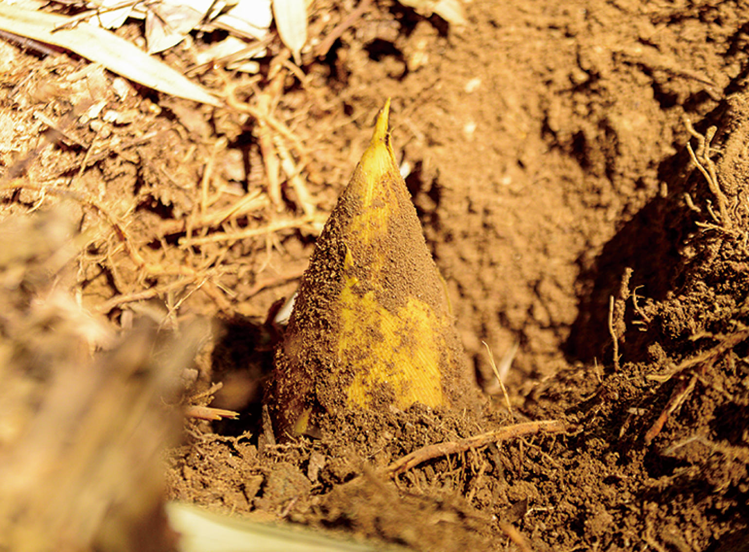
Tell me how far into the scene the thin root at pixel 473,443 sits, measured from the camera. Report lengths in cm. Number only.
33.6
Distance of the soil-covered bamboo shoot from camera < 20 cm?
No.
Measure how much further back the spot at 455,203 is relative to the spot at 412,311. Report lengths in cm. Number only.
12.4
In terms of distance from the camera, does the spot at 176,98 exceed the spot at 140,415?
Yes.
